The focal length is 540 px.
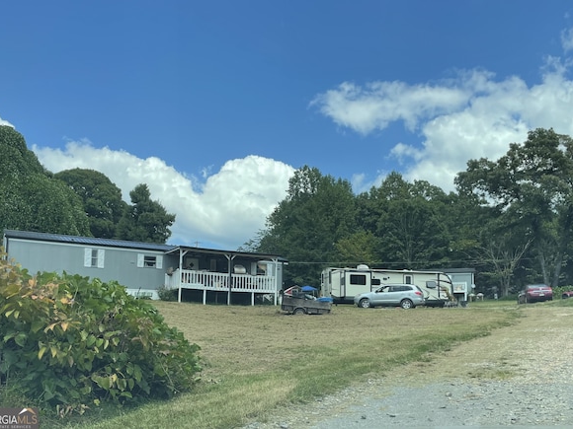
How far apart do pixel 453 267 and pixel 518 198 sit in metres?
13.6

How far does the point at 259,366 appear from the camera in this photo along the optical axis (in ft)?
34.4

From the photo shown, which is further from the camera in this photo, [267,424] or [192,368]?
[192,368]

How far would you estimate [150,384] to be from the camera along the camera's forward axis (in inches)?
301

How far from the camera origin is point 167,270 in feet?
106

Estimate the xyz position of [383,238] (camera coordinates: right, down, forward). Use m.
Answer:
(10.84, 2.64, 60.58)

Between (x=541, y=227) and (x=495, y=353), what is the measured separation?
42180 millimetres

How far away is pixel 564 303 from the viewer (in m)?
31.4

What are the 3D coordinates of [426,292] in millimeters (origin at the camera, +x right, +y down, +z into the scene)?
(9145, 5106, 35559)

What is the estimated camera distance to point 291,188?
234 ft

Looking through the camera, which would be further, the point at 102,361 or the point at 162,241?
the point at 162,241

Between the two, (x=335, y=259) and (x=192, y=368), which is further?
(x=335, y=259)

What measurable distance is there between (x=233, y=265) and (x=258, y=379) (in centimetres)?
2549

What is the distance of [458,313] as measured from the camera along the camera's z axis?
25410 mm

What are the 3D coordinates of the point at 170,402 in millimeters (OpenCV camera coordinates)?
(-1574, 2559, 7398)

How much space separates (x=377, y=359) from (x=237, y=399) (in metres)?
4.13

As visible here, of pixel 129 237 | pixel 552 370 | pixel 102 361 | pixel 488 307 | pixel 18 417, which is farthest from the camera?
pixel 129 237

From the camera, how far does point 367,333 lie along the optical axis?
1620 cm

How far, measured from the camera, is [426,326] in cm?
1820

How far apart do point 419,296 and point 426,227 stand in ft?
97.1

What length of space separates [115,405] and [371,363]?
16.0 ft

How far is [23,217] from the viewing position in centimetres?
3660

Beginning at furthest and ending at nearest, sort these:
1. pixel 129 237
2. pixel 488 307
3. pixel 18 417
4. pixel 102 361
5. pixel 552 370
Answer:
pixel 129 237 → pixel 488 307 → pixel 552 370 → pixel 102 361 → pixel 18 417
